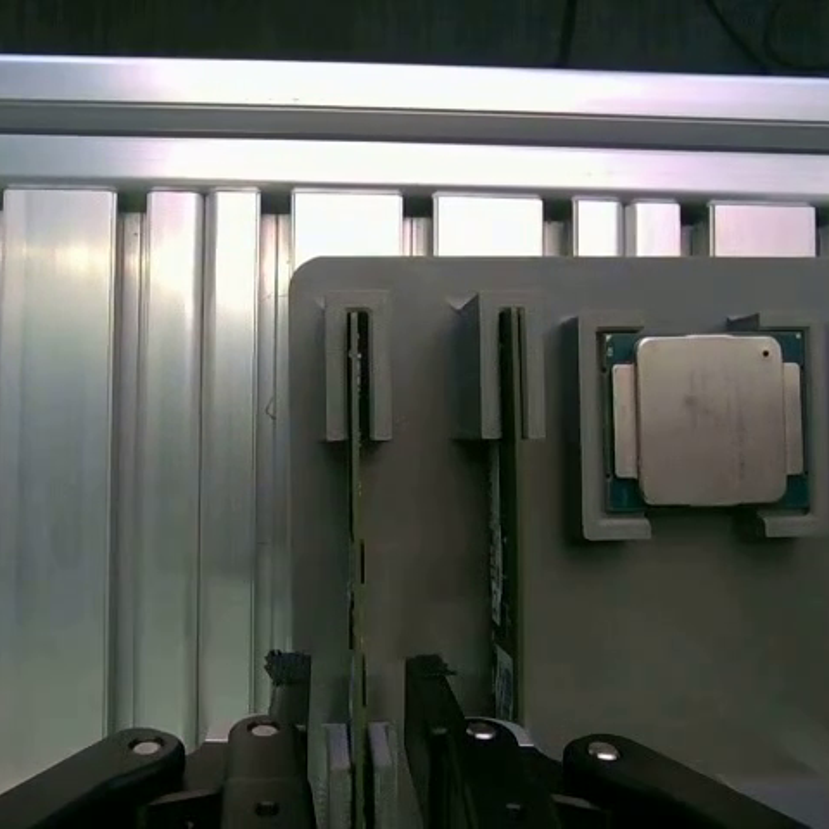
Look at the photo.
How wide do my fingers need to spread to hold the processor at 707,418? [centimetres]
5.0 centimetres
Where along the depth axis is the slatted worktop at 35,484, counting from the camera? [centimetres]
18.5 centimetres
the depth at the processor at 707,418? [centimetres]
16.9 centimetres
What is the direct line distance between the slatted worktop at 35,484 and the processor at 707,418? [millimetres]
176 millimetres
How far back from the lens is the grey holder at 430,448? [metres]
0.181 metres
